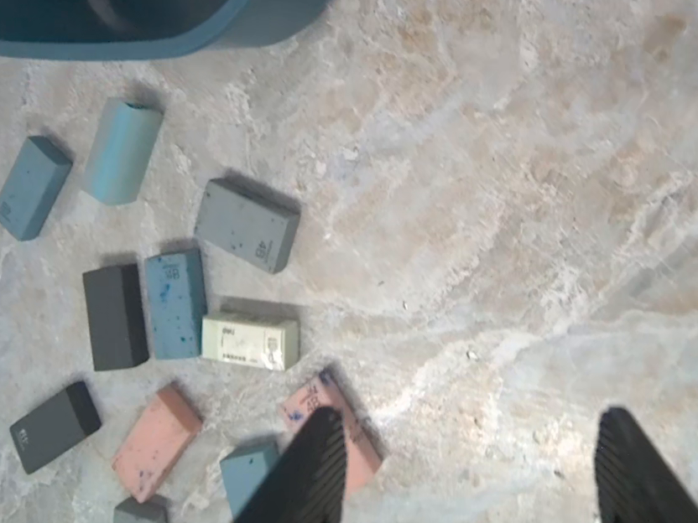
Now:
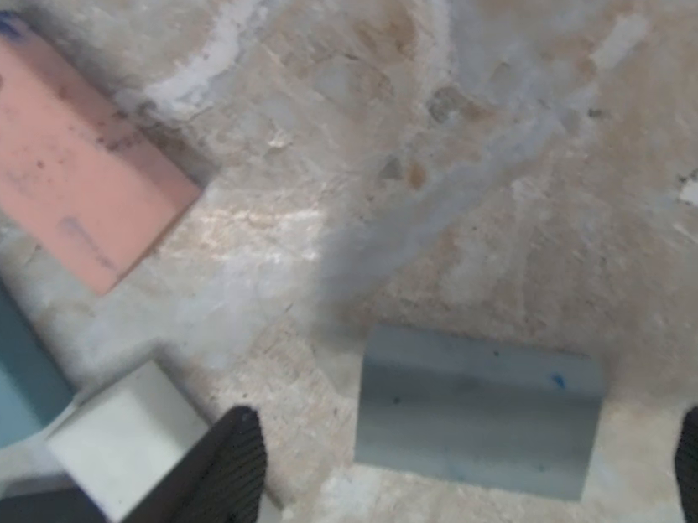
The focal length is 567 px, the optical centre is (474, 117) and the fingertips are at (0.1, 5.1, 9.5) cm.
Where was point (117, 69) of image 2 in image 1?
[358, 400]
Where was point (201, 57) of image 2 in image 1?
[394, 404]
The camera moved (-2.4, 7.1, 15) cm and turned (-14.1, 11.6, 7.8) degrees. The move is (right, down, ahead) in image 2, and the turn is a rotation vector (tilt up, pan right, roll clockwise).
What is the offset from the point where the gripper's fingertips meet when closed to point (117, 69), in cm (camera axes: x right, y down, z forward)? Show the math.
Same point in image 1: (358, 400)
Lens distortion: small, but non-square pixels can throw off triangulation
Depth by eye ≈ 10.3 cm
Right of the camera = (x − centre x) × depth ÷ focal length = (117 − 474) × 10.3 ÷ 567 = -6.5 cm
Down from the camera = (y − centre y) × depth ÷ focal length = (69 − 117) × 10.3 ÷ 567 = -0.9 cm
Offset = (right, down, depth) − fingertips = (-6.5, -0.9, 10.3) − (0.1, 5.1, 9.5) = (-6.6, -6.0, 0.8) cm
Would closing now pinch that exact spot? no
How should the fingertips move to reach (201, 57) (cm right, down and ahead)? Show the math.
Same point in image 1: (394, 404)
Lens distortion: small, but non-square pixels can throw off triangulation
Depth by eye ≈ 10.2 cm
Right of the camera = (x − centre x) × depth ÷ focal length = (201 − 474) × 10.2 ÷ 567 = -4.9 cm
Down from the camera = (y − centre y) × depth ÷ focal length = (57 − 117) × 10.2 ÷ 567 = -1.1 cm
Offset = (right, down, depth) − fingertips = (-4.9, -1.1, 10.2) − (0.1, 5.1, 9.5) = (-5.0, -6.2, 0.7) cm
Would closing now pinch that exact spot? no
